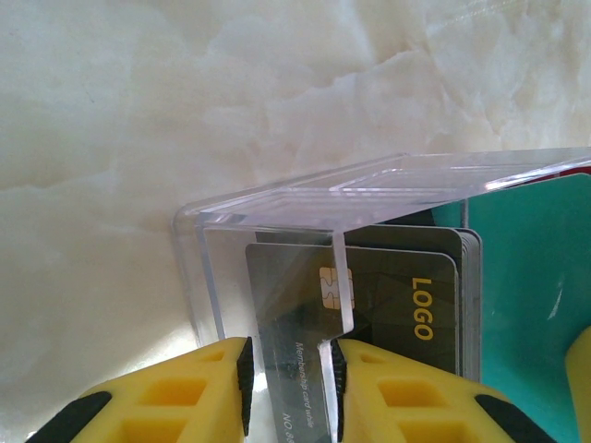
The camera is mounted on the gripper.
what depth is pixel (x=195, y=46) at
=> About 3.7 inches
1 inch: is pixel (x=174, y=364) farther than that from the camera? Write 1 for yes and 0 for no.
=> 1
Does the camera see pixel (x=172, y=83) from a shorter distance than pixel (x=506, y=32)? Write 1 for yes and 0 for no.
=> 1
